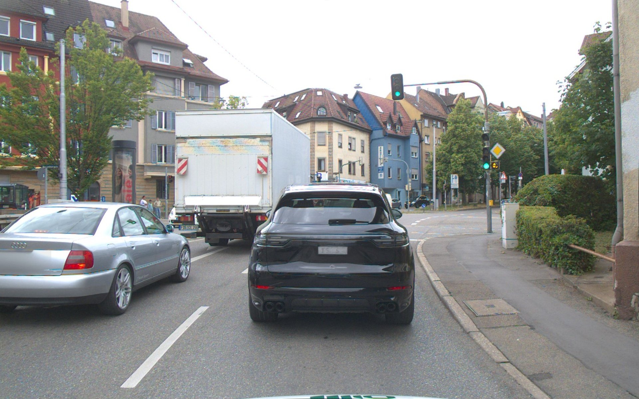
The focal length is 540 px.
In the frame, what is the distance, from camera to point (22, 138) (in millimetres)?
27157

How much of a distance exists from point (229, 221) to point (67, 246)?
7.58 meters

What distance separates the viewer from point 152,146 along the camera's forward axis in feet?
173

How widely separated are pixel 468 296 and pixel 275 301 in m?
3.22

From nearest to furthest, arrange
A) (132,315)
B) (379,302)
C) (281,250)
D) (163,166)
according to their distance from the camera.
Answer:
(379,302), (281,250), (132,315), (163,166)

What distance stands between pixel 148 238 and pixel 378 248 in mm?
3696

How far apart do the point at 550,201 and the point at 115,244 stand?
12496mm

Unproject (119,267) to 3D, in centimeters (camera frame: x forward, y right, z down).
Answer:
(657, -251, 84)

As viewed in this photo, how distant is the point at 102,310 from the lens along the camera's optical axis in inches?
264

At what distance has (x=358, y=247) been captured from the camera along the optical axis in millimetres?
5720

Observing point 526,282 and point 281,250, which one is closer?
point 281,250

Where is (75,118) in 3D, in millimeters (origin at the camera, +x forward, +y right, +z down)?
(29860, -13883, -4121)

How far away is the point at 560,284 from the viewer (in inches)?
323

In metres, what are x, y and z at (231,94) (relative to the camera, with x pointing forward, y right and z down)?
(53.61, -9.32, -9.64)

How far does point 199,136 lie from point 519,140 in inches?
2507

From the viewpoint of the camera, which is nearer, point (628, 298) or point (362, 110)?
point (628, 298)

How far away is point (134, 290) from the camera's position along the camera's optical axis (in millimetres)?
7127

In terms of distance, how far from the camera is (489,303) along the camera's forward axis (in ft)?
23.4

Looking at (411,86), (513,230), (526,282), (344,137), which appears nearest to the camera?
(526,282)

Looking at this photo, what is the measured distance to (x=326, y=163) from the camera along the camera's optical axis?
69.1 m

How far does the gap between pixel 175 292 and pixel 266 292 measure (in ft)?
10.4

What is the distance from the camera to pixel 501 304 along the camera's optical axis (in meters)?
7.11

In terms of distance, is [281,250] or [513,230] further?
[513,230]
